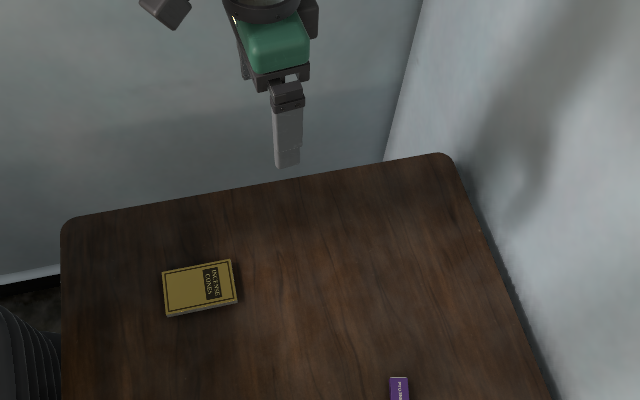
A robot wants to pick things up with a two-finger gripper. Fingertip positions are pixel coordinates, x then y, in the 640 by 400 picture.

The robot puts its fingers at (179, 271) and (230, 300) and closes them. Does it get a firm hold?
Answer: No

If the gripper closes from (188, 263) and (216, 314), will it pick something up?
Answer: Yes

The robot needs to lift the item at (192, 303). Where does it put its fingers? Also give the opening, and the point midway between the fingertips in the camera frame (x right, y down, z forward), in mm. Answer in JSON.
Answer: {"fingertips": [[196, 260], [204, 317]], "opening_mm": 85, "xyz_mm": [-165, 122, 753]}

